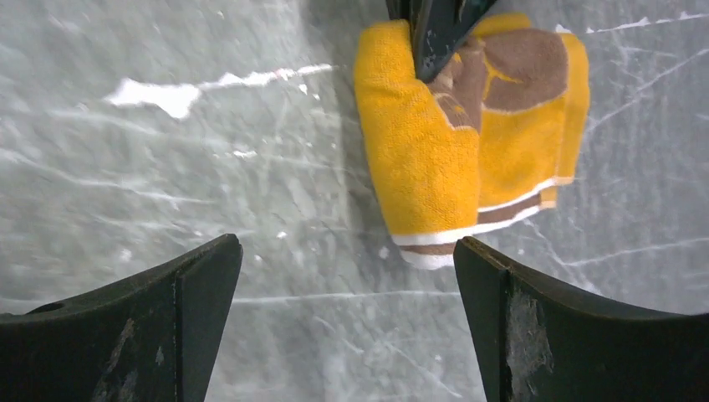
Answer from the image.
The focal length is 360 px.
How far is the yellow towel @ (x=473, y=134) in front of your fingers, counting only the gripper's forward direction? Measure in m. 0.069 m
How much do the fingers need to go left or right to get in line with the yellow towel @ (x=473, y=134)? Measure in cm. 6.5 cm to the right
